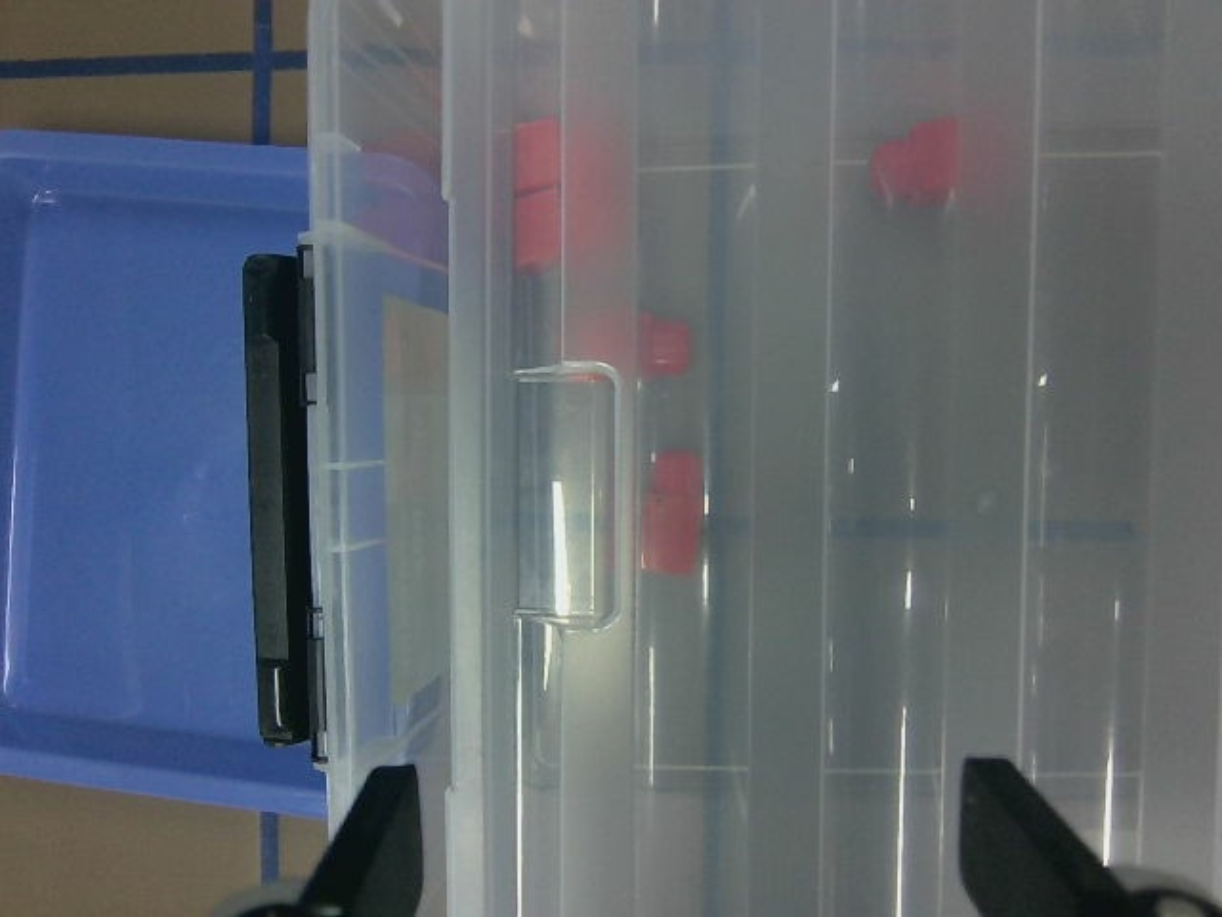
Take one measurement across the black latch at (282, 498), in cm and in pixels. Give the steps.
Physical size ≈ 17.0 cm
Edges: (277, 257), (289, 744)
Size in the image = √((289 - 277)² + (744 - 257)²) = 487 px
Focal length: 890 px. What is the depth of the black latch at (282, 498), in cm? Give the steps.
Distance = focal length · physical size / size in the image = 890 · 17.0 / 487 = 31.1 cm
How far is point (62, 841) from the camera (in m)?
0.48
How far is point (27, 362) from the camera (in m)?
0.47
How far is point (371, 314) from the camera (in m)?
0.30
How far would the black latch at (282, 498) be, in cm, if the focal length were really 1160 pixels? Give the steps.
Distance = focal length · physical size / size in the image = 1160 · 17.0 / 487 = 40.5 cm
